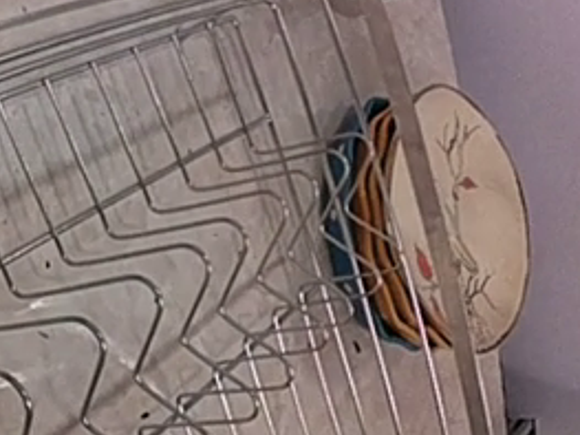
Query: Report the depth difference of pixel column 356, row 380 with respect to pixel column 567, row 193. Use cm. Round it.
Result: -26 cm
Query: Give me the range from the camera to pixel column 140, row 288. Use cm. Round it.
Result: 39 cm
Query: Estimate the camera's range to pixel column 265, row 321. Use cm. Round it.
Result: 48 cm
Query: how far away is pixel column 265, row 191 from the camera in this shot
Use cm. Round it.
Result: 49 cm
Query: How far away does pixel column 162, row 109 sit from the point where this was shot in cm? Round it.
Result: 42 cm
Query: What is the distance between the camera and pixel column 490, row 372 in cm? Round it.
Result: 79 cm
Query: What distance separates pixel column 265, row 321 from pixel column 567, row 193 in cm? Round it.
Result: 48 cm
